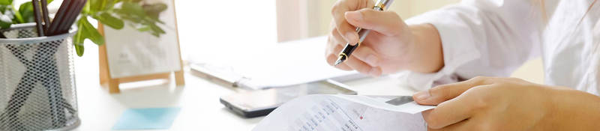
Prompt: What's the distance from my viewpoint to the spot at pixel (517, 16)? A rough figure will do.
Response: 1036 mm

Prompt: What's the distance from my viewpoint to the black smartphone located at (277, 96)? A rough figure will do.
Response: 932 mm

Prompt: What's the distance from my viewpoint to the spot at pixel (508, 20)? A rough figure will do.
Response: 1030 mm

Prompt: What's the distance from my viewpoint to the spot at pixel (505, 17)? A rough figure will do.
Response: 1029 mm

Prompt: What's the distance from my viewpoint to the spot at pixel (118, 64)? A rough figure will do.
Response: 995 mm

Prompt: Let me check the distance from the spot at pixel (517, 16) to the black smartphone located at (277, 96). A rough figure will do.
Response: 304 mm

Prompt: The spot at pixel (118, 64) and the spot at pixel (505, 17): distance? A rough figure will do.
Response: 437 mm

